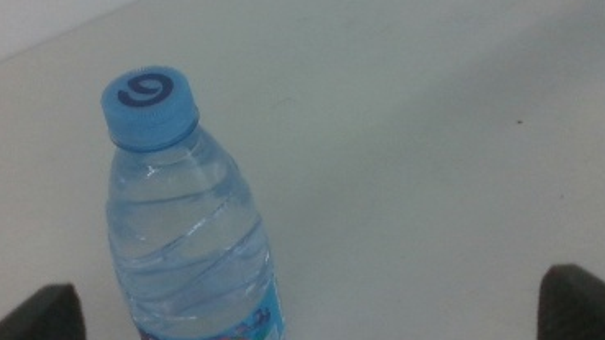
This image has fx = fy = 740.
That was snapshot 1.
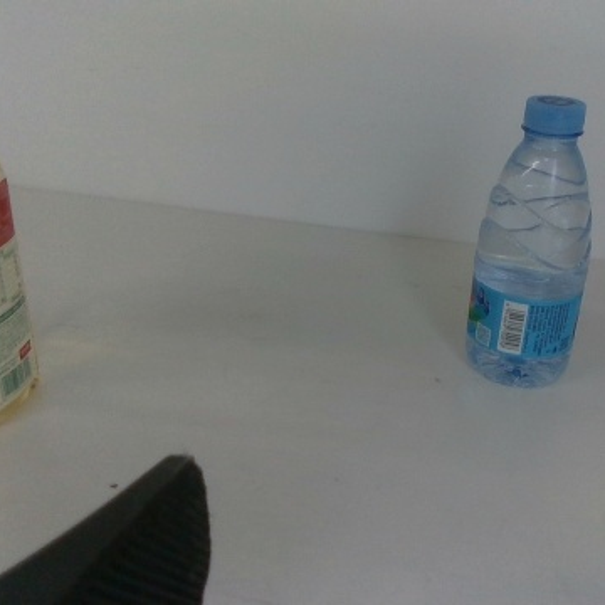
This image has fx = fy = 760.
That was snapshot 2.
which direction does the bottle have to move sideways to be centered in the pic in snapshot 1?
right
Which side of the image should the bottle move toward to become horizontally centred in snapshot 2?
left
